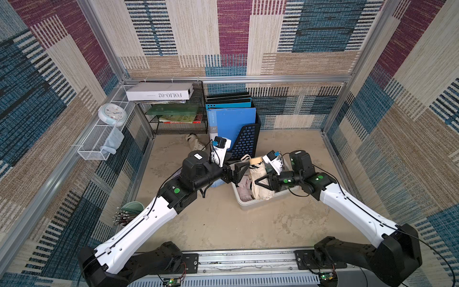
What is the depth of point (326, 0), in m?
0.72
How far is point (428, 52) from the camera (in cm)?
60.1
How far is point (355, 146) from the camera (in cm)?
97.8
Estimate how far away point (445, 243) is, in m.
0.57
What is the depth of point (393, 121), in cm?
74.0
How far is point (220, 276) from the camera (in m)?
0.73
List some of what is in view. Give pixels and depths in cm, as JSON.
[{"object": "red and green book", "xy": [197, 119], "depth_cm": 103.9}, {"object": "green pen cup", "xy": [130, 206], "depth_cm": 77.6}, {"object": "green book on shelf", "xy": [160, 109], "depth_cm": 99.4}, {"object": "teal file folder", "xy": [246, 102], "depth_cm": 96.3}, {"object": "white FOLIO-02 box", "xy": [179, 91], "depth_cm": 80.5}, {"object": "black wire shelf rack", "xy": [189, 116], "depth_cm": 104.0}]
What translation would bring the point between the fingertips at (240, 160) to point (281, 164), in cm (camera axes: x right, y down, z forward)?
15.8, 1.5, 3.0
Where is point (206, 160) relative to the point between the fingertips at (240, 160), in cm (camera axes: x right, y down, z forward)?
-9.9, -1.2, -17.1
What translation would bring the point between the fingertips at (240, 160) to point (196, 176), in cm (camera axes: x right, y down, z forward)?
-13.0, 3.3, -15.6
